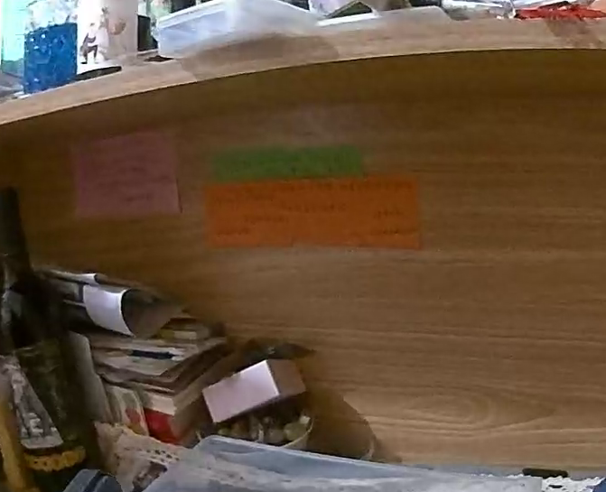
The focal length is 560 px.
[INFO] the spot at pixel (x=432, y=432) depth: 19.8 inches
[INFO] the spot at pixel (x=216, y=51) depth: 10.9 inches
[INFO] the spot at pixel (x=415, y=221) depth: 18.8 inches
[INFO] the spot at pixel (x=349, y=85) depth: 14.3 inches
[INFO] the spot at pixel (x=79, y=346) depth: 18.1 inches
[INFO] the spot at pixel (x=446, y=337) depth: 19.1 inches
